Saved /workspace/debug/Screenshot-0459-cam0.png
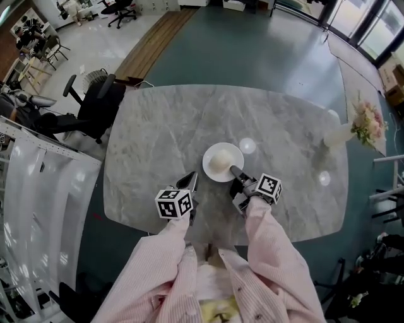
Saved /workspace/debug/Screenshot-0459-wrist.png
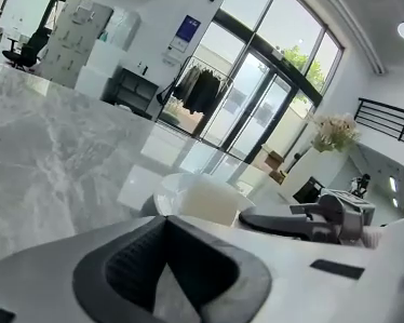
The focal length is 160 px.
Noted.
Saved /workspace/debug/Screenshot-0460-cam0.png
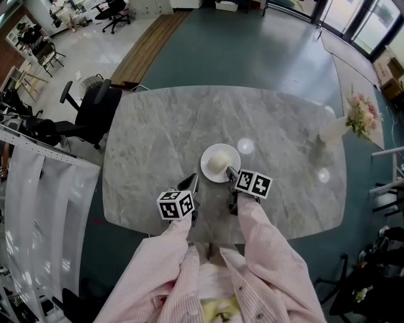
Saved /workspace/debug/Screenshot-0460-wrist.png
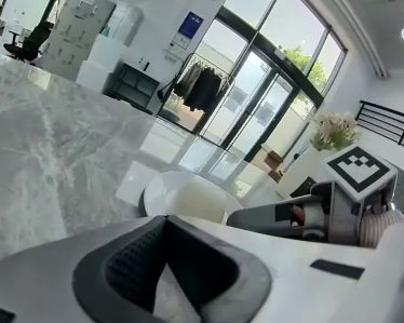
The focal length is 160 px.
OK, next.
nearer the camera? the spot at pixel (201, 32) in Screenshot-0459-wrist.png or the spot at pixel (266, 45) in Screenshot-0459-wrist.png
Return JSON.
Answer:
{"value": "spot at pixel (201, 32) in Screenshot-0459-wrist.png"}
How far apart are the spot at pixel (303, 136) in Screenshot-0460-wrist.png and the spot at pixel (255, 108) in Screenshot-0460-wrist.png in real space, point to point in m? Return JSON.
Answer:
{"value_m": 1.66}
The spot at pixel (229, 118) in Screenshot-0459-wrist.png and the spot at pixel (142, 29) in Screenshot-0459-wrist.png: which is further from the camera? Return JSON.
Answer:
{"value": "spot at pixel (229, 118) in Screenshot-0459-wrist.png"}
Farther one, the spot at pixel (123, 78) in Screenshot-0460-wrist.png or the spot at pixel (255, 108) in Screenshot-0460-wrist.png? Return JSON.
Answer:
{"value": "spot at pixel (255, 108) in Screenshot-0460-wrist.png"}
